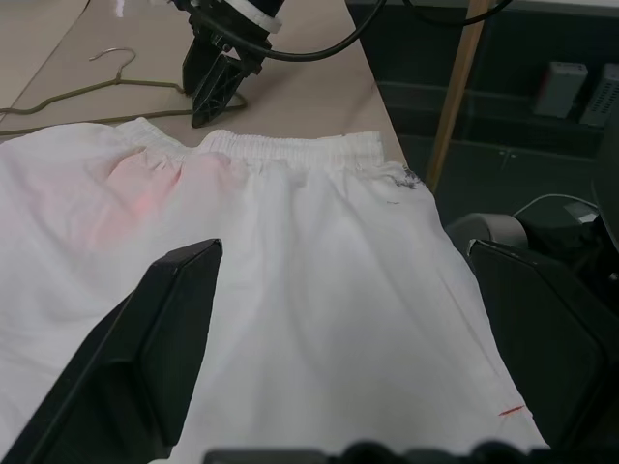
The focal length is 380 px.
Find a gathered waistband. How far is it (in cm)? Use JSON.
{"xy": [353, 150], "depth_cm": 29.5}
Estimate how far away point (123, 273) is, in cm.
23.5
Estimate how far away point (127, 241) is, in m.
0.253
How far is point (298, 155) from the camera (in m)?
0.294
